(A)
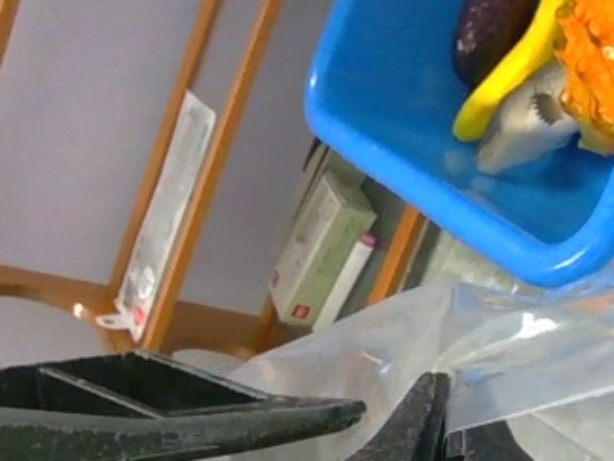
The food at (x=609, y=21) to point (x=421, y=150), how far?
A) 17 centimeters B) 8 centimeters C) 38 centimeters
A

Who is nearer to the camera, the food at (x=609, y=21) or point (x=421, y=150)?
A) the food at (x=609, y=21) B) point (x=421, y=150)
A

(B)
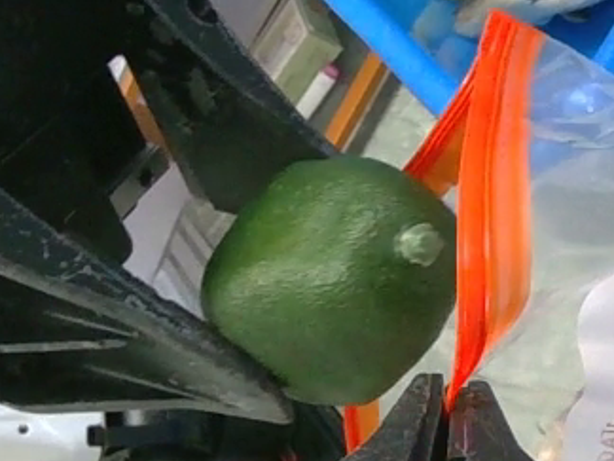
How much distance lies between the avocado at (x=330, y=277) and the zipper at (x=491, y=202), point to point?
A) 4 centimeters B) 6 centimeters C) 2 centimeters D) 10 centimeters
A

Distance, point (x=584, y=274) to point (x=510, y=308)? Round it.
2 centimeters

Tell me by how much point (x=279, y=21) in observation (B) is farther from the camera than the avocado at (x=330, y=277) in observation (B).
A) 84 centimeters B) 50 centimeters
B

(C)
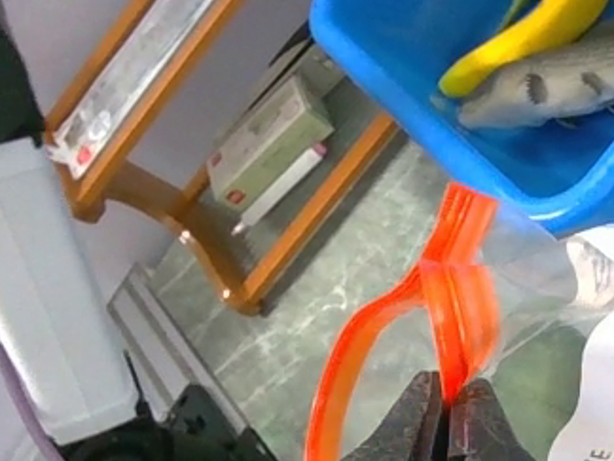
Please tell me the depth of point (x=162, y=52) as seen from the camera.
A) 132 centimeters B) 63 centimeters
B

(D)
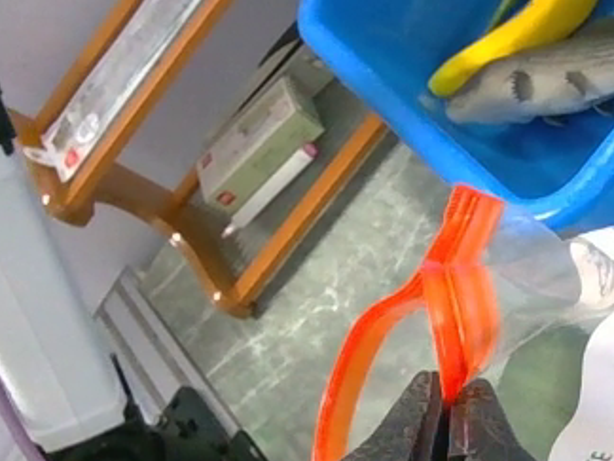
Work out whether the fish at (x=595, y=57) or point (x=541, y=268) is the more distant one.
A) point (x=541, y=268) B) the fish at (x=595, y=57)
B

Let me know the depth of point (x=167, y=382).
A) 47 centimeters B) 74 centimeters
B

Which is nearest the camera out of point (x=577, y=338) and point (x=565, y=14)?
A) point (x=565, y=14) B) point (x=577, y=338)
B

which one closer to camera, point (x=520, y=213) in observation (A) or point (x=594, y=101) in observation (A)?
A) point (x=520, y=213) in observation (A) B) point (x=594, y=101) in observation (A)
B

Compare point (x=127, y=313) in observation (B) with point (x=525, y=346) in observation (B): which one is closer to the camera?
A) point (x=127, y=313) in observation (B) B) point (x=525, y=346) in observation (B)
B

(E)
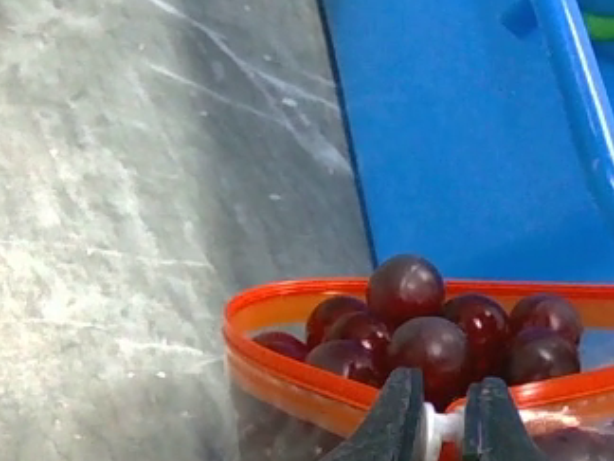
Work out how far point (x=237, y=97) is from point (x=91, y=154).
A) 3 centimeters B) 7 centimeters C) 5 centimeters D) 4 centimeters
B

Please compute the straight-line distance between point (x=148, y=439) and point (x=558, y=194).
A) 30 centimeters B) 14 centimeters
B

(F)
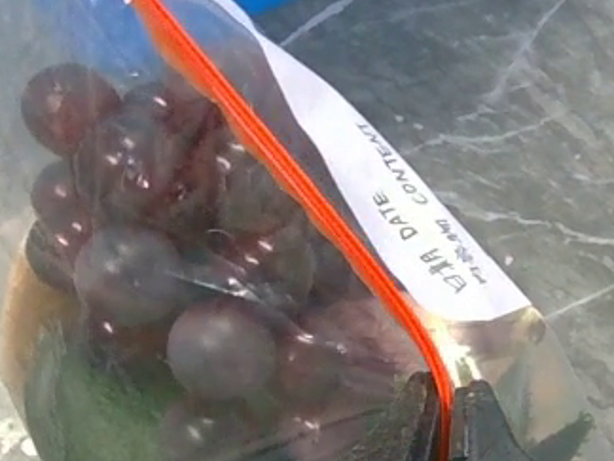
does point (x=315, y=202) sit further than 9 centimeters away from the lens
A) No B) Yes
B

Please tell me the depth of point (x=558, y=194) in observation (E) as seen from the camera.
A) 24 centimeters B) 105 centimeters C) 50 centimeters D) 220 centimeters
A

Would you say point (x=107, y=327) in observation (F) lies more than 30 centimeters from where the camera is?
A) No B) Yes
A

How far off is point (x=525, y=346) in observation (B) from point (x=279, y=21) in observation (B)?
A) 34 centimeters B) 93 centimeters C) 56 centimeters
C

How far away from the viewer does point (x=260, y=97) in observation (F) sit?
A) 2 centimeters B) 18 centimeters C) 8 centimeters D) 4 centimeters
B

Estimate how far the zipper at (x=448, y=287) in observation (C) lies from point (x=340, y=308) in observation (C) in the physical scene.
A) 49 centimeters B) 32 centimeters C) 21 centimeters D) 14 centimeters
A

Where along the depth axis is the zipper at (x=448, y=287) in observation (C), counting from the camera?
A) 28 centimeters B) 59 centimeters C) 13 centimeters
C

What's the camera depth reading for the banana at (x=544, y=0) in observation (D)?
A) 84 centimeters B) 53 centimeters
B

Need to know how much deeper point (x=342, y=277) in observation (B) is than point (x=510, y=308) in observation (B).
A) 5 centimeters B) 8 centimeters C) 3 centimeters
C

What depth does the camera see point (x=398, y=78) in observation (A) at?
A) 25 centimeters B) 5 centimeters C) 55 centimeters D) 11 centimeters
C

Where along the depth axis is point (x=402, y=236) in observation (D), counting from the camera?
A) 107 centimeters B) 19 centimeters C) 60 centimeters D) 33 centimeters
C

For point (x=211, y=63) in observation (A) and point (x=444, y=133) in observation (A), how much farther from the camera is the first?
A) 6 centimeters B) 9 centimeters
B

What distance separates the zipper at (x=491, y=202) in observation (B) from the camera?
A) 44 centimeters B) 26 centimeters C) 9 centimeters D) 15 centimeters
D

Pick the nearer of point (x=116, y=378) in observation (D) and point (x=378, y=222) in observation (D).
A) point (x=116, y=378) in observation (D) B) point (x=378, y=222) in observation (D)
A

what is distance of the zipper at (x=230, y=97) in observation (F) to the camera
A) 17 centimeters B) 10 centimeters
A

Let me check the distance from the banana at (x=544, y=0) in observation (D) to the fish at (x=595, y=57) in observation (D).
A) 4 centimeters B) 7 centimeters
B

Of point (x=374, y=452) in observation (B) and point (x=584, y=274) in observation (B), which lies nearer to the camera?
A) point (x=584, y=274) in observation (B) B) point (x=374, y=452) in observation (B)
B

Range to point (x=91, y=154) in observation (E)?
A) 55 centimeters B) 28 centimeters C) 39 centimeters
B

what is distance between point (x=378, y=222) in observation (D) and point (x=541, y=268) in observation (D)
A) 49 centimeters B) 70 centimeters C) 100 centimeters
A

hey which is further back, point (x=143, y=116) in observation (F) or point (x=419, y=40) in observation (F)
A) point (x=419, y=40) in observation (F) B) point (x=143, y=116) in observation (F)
A

